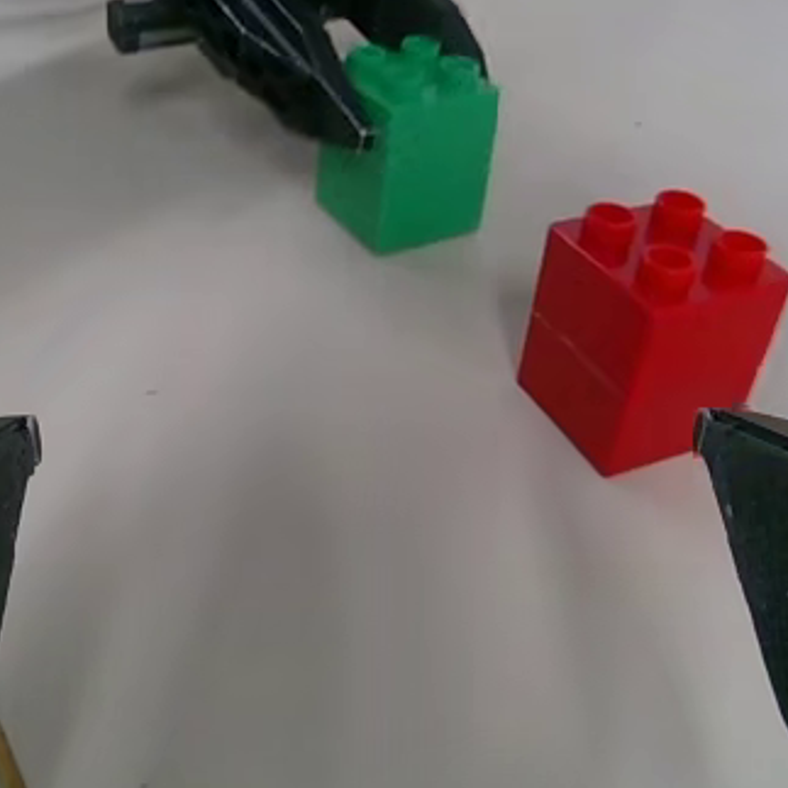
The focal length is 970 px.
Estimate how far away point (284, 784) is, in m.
0.132
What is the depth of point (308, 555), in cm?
16.4
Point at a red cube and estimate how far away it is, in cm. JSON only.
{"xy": [659, 306], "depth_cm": 16.1}
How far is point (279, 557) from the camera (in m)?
0.163
